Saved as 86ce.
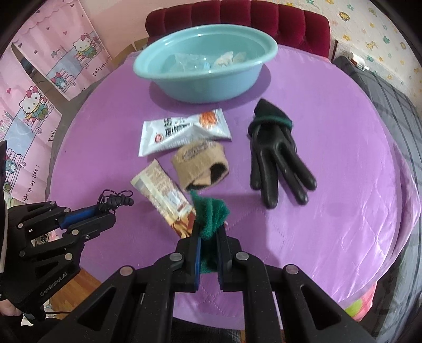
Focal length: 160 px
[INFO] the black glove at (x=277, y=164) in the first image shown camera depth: 18.1 cm
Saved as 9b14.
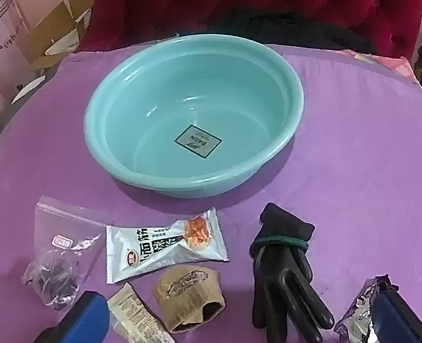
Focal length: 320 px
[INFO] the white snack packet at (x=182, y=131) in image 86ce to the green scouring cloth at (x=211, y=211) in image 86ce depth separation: 11.8 cm
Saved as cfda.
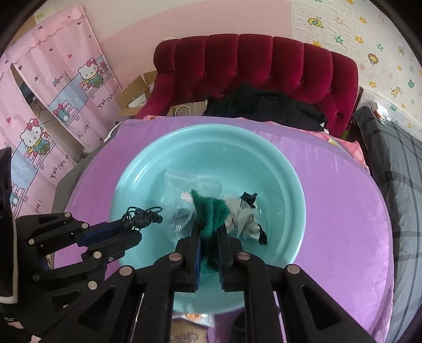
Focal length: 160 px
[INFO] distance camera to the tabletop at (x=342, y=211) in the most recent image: 22.7 cm
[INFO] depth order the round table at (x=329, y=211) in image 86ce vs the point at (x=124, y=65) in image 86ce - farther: the point at (x=124, y=65) in image 86ce
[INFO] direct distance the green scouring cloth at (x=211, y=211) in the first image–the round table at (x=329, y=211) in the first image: 17.6 cm
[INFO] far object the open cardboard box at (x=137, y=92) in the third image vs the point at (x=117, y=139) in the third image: the open cardboard box at (x=137, y=92) in the third image
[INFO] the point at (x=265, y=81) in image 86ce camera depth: 27.2 cm
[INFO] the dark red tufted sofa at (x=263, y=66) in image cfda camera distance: 64.8 cm
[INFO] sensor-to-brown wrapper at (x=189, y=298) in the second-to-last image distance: 29.2 cm
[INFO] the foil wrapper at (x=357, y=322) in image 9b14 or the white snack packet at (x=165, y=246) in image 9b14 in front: the foil wrapper
